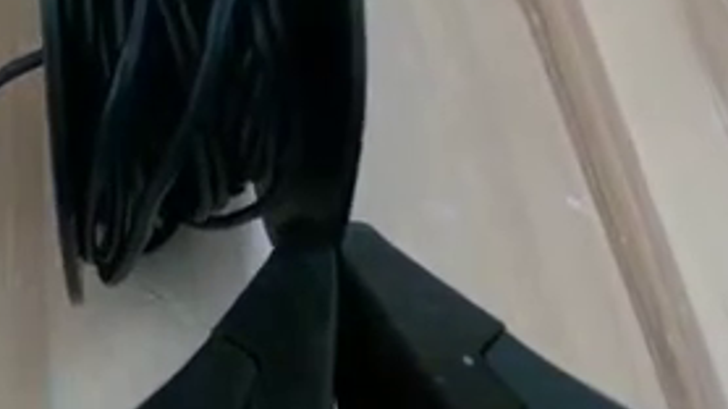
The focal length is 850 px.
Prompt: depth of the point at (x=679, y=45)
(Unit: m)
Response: It's roughly 0.203 m from the lens.

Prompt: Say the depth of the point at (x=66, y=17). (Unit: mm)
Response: Somewhere near 100 mm.

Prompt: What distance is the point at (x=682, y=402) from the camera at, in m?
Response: Roughly 0.168 m from the viewpoint.

